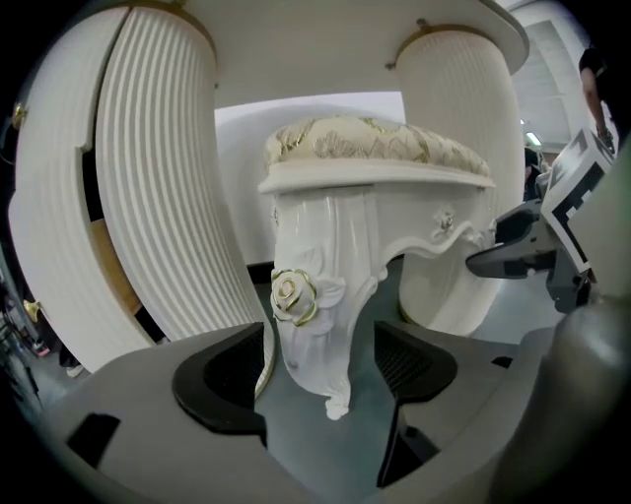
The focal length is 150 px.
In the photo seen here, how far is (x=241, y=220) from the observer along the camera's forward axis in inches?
19.74

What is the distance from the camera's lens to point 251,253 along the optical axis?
1.748 ft

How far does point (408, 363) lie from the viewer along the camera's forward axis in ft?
0.155

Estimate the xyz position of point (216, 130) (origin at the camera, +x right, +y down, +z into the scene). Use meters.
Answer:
(-0.349, -0.422, 0.373)

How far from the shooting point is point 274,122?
0.435 m

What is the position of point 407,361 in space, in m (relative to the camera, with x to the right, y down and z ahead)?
(0.038, 0.047, 0.048)

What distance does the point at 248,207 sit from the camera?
530 millimetres

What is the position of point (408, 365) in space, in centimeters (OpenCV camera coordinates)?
(3.9, 4.8, 4.7)

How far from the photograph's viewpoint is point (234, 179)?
0.479m

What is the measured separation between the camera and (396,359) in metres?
0.056

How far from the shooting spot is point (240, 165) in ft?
1.624

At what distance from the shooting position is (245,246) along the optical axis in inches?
20.17
